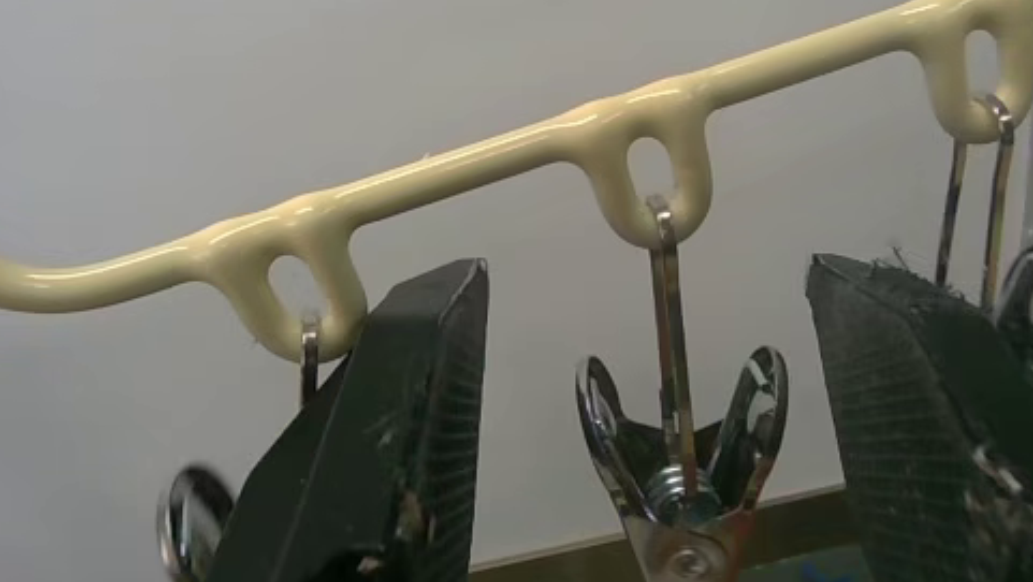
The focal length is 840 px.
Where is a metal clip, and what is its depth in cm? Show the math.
Position in the image: (681, 486)
Edge pixels: (587, 439), (761, 484)
Size in pixels = sqrt((761 - 587)^2 + (484 - 439)^2) = 180 px
Real size: about 2.5 cm
Depth = focal length * real size / size in pixels = 840 * 2.5 / 180 = 11.7 cm
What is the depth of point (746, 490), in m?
0.117
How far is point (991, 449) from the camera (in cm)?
6.3
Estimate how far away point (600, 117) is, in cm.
10.0
